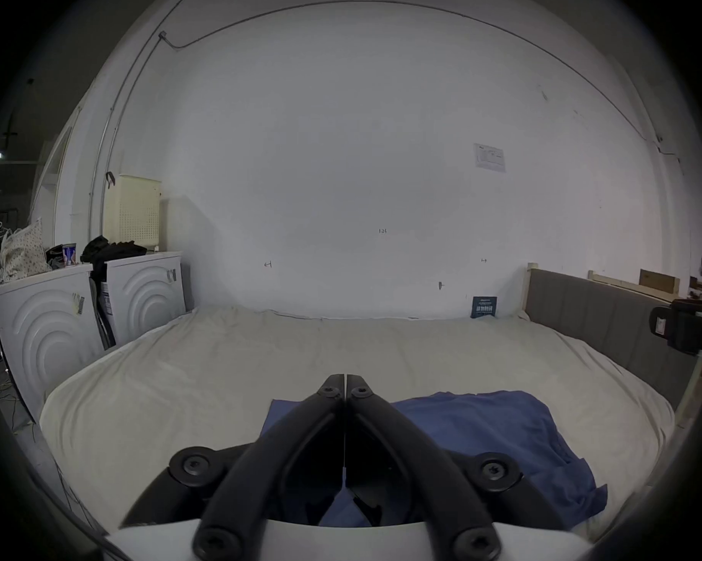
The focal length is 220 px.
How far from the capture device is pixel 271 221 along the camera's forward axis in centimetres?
116.7

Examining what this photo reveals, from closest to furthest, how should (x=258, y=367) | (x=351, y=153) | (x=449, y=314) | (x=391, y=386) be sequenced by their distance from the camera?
(x=391, y=386), (x=258, y=367), (x=351, y=153), (x=449, y=314)

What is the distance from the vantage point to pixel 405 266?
1165mm

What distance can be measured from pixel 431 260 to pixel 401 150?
0.645m

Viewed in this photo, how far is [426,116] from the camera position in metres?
1.006

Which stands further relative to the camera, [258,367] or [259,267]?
[259,267]

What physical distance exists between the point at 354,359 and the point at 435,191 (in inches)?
38.04

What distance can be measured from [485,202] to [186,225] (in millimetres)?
1934

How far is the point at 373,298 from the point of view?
120.0cm

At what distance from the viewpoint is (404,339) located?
2.862ft

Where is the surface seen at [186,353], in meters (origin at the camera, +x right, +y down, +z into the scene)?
(-0.576, 0.258, 0.598)

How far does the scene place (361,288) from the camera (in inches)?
47.09

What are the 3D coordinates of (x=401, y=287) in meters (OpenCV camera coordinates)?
(0.280, 0.038, 1.184)

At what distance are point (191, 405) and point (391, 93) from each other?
5.534ft

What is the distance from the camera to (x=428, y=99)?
0.979 metres

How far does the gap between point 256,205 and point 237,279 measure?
46.7 cm

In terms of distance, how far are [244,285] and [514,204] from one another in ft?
5.772

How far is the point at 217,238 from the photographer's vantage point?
47.31 inches

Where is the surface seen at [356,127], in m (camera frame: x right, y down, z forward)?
(0.034, -0.873, 1.047)

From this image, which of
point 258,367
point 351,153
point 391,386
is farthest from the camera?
point 351,153

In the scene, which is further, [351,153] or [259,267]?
[259,267]

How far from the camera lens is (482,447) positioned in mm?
303

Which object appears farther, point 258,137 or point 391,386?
point 258,137
